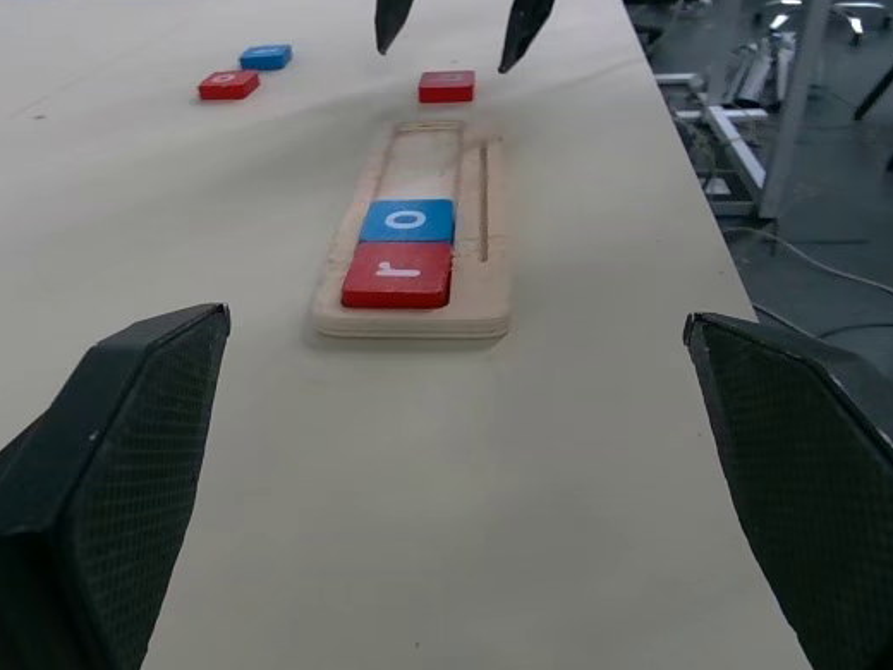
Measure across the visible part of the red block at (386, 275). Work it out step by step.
Actual size ≈ 3.2 cm
Endpoints: (347, 275), (450, 275)
Size in pixels = 450 - 347 = 103 px
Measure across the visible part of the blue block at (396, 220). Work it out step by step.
Actual size ≈ 3.1 cm
Endpoints: (364, 220), (454, 220)
Size in pixels = 454 - 364 = 90 px
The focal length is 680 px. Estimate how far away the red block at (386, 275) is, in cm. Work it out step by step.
Depth = focal length × actual size / size in pixels = 680 × 3.2 / 103 = 21.1 cm
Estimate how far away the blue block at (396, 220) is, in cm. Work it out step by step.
Depth = focal length × actual size / size in pixels = 680 × 3.1 / 90 = 23.4 cm
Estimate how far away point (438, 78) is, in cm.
37.6
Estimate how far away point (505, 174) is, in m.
0.287
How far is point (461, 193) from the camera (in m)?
0.260
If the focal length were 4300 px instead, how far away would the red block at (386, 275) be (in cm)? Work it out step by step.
Depth = focal length × actual size / size in pixels = 4300 × 3.2 / 103 = 133.6 cm
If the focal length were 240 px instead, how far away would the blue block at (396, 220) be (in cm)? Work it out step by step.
Depth = focal length × actual size / size in pixels = 240 × 3.1 / 90 = 8.3 cm
